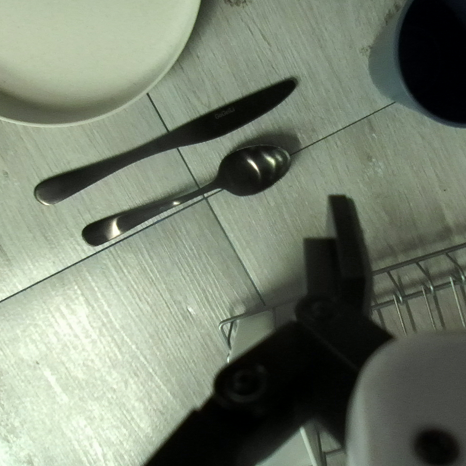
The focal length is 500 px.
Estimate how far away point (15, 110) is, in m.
0.406
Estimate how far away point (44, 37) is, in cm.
40.6
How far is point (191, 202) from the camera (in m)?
0.439
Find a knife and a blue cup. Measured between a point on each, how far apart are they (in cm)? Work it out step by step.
Knife: at (218, 122), depth ≈ 42.3 cm
Blue cup: at (461, 54), depth ≈ 38.7 cm
Offset in the image plane ≈ 19.7 cm
Depth offset = 42.3 − 38.7 = 3.6 cm
Distance = √(offset in the image plane² + depth offset²) = √(19.7² + 3.6²) = 20.0 cm
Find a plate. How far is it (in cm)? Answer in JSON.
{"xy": [47, 40], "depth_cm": 40.7}
